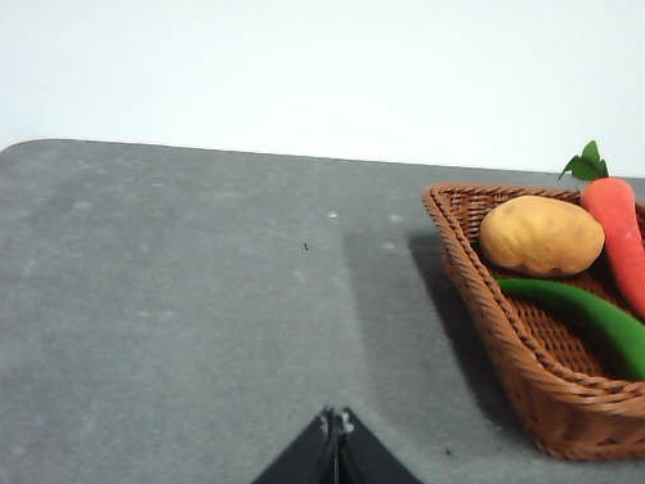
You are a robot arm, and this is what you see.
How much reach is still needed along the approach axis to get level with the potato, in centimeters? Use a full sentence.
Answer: Projected onto the approach axis, the distance from the fingertips to the potato comes to 31.7 cm.
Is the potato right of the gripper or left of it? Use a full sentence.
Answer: Aligning the TCP with the potato requires a shift to the right.
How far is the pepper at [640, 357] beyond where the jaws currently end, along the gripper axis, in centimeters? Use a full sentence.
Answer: To be level with the pepper at [640, 357], the gripper must still advance 18.5 cm.
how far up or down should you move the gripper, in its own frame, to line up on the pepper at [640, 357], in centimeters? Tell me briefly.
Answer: It's 6.9 cm down.
